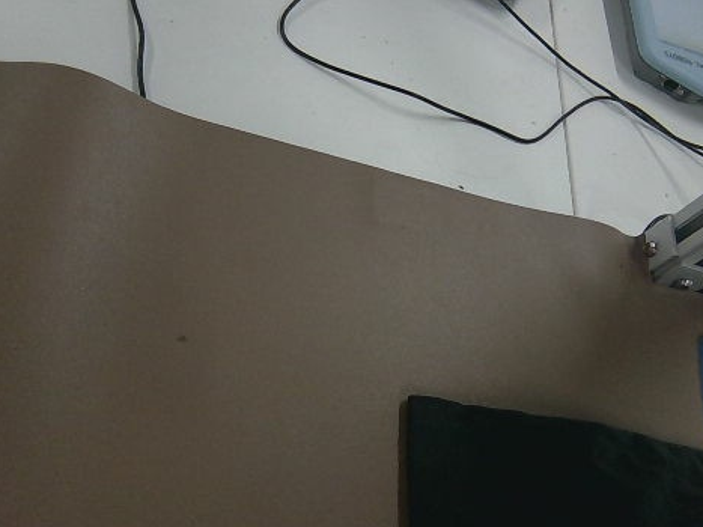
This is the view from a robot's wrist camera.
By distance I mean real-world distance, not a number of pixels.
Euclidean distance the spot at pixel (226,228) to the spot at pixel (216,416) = 3.5 inches
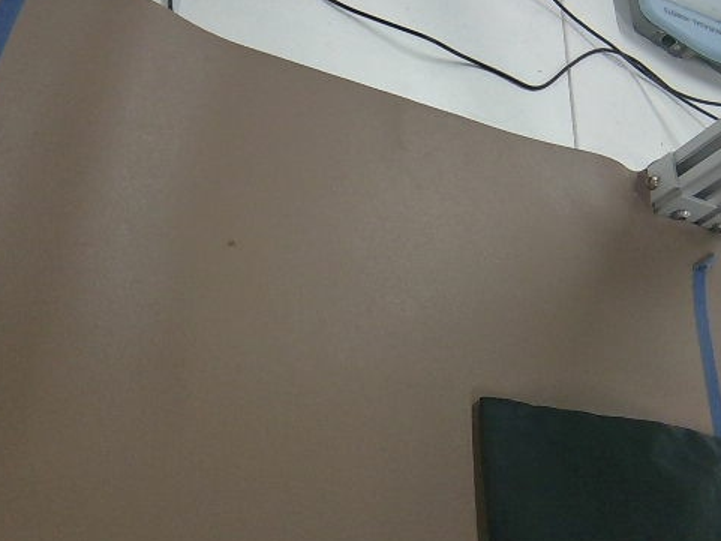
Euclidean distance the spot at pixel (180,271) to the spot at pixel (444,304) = 5.1 inches
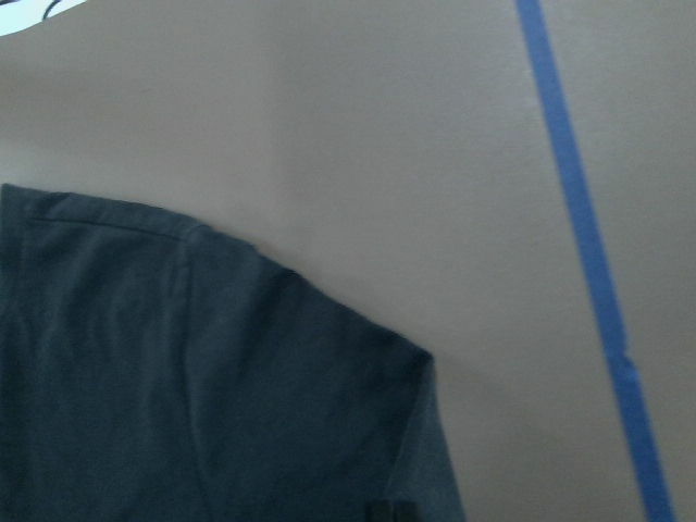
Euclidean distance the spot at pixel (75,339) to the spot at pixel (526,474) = 9.6 inches
